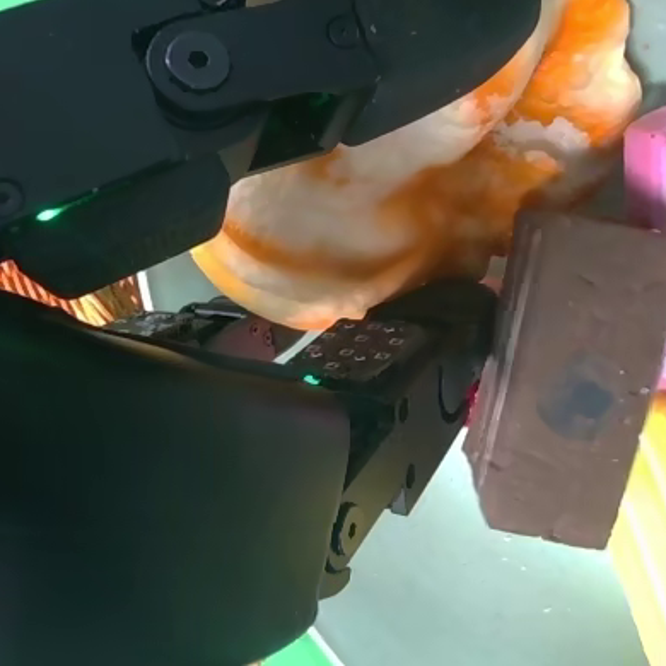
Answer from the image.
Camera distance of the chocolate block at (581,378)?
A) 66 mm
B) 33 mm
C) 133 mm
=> C) 133 mm
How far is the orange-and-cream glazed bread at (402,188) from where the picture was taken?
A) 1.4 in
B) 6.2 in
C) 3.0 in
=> B) 6.2 in
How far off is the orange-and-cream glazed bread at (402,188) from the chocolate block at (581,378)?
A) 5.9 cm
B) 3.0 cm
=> A) 5.9 cm
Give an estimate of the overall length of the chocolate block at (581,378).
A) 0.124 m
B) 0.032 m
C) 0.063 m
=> C) 0.063 m
